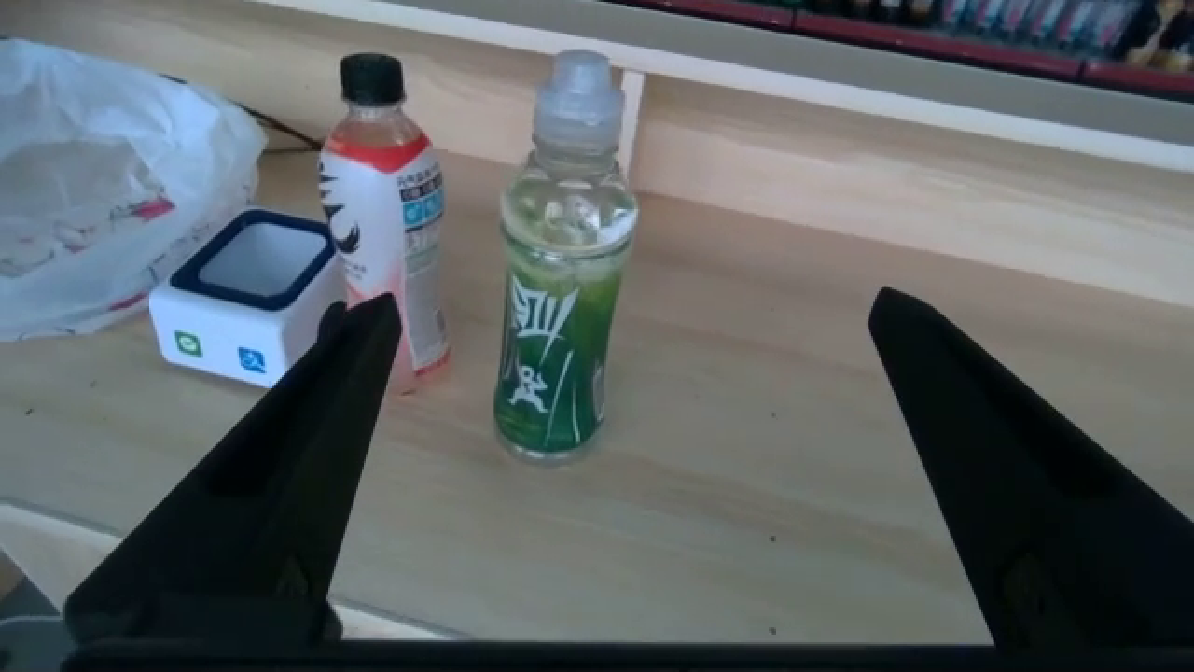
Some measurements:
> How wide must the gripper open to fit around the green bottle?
approximately 2.2 inches
